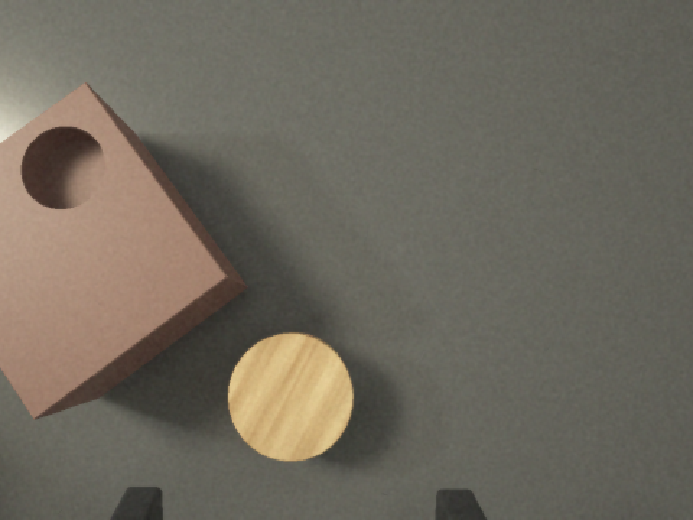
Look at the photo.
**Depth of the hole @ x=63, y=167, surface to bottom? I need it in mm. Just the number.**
17

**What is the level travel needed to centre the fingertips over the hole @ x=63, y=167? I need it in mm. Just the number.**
149

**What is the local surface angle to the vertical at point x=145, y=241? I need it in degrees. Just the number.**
90

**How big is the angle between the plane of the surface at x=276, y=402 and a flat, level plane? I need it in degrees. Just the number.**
0

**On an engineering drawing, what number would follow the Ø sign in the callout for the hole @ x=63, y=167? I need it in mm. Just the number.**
34

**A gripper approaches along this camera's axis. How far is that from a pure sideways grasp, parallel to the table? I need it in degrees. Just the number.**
83

